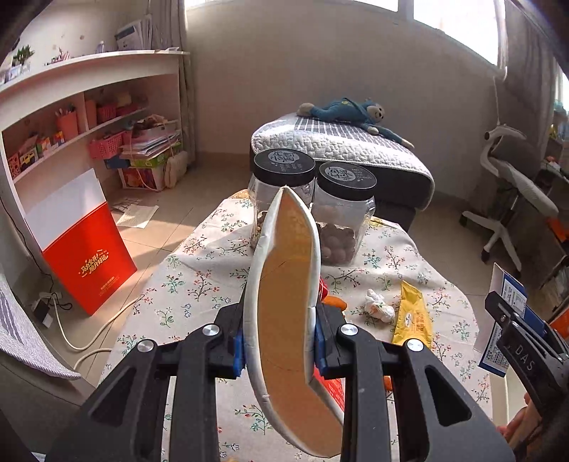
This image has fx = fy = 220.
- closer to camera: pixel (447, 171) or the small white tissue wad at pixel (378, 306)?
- The small white tissue wad at pixel (378, 306).
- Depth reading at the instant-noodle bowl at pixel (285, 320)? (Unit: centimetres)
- ~8.4cm.
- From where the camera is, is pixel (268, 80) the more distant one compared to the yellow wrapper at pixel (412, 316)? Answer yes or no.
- Yes.
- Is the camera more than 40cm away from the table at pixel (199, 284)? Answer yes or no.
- No.
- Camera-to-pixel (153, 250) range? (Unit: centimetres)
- ~73.3cm.
